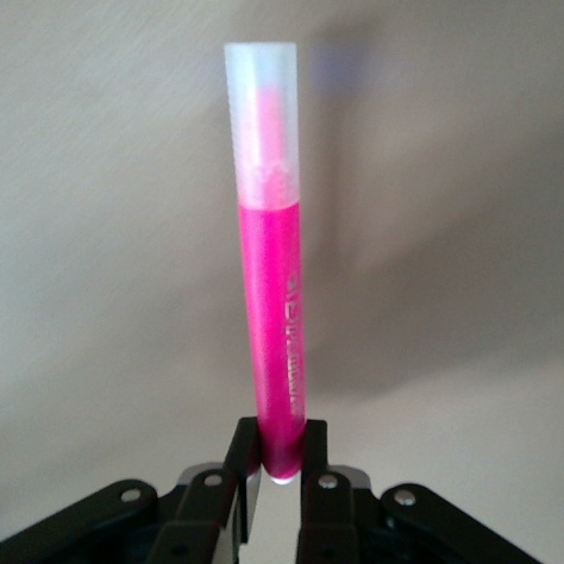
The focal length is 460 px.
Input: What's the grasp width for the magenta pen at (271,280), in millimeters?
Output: 15 millimeters
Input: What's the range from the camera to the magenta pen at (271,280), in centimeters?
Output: 11.5 centimeters
